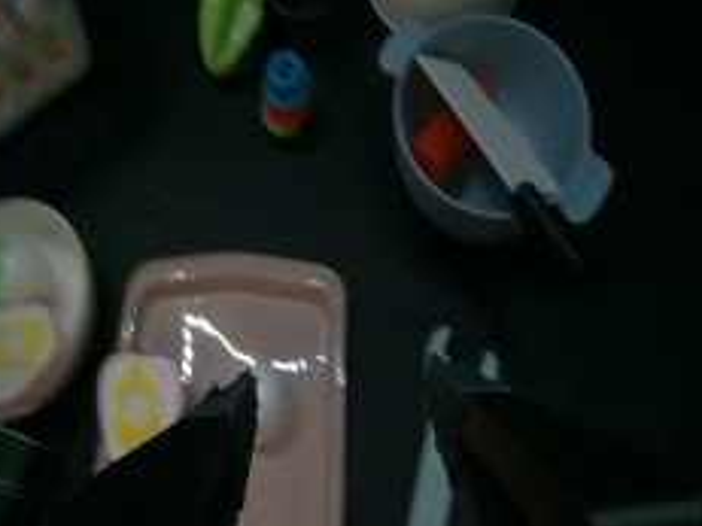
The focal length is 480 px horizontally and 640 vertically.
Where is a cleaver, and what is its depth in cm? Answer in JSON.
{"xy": [530, 186], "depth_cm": 29.1}
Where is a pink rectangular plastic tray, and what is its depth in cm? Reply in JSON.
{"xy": [220, 317], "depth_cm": 34.6}
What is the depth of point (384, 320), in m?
0.333
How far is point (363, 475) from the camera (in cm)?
30.7
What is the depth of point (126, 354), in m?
0.316
